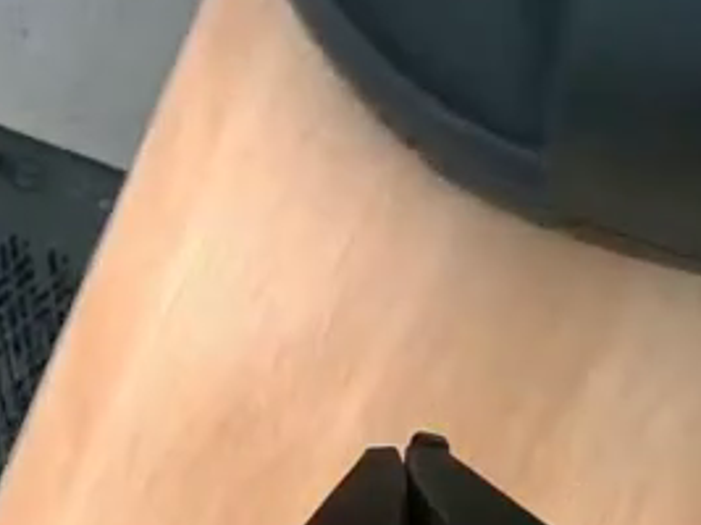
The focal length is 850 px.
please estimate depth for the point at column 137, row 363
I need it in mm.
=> 125 mm.
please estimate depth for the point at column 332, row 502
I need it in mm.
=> 82 mm.
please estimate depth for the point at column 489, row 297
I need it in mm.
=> 122 mm.
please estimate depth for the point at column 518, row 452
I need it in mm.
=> 119 mm.
